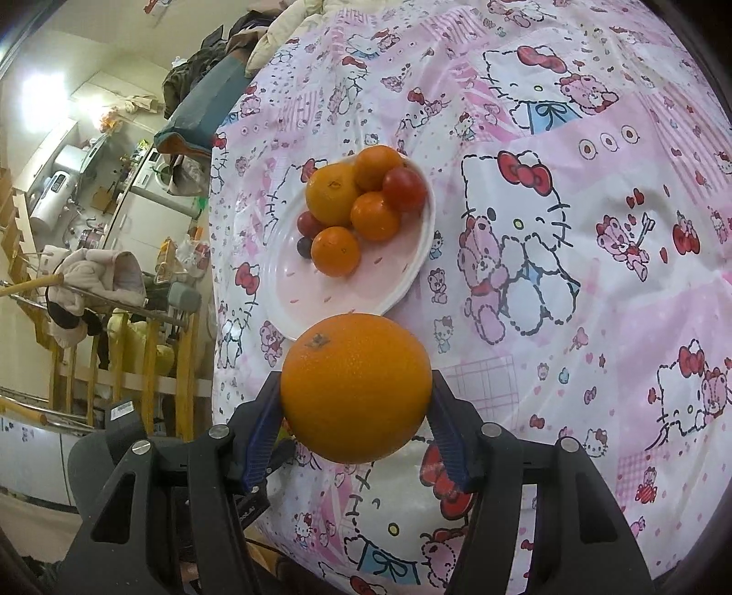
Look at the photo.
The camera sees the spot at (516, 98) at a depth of 16.9 centimeters.
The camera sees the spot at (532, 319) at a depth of 14.6 centimeters.
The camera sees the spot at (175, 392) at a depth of 134.1 centimeters.
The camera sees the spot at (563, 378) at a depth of 11.7 centimeters.
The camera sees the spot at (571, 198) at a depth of 14.2 centimeters.
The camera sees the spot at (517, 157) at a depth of 16.6 centimeters.
